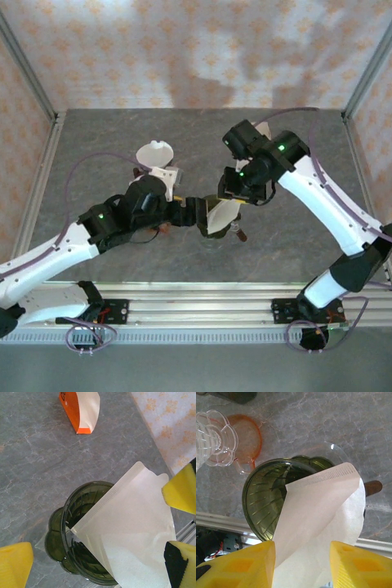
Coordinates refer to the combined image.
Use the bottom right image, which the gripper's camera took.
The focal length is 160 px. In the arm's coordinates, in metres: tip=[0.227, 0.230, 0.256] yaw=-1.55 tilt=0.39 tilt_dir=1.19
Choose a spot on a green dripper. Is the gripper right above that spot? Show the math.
Green dripper: at (262, 498)
Going straight down, the gripper lands at: (317, 521)
Error right in the image: about -0.077 m
Error up in the image: about -0.005 m, ignoring height (the point only appears above the landing spot because of the viewpoint)
Image right, in the arm's axes = (cos(yaw), sin(yaw)) = (cos(-1.55), sin(-1.55)) = (0.021, -1.000)
Image up, in the arm's axes = (-sin(yaw), cos(yaw)) = (1.000, 0.021)
Move = error right * image right + error up * image up = -0.077 * (0.021, -1.000) + (-0.005) * (1.000, 0.021) = (-0.007, 0.077) m
Goal = tip + move = (0.227, 0.230) + (-0.007, 0.077) = (0.220, 0.307) m
Length of the move = sqrt((-0.007)^2 + 0.077^2) = 0.077 m
Lined up (within 0.02 m)? 0.077 >= 0.02, so no
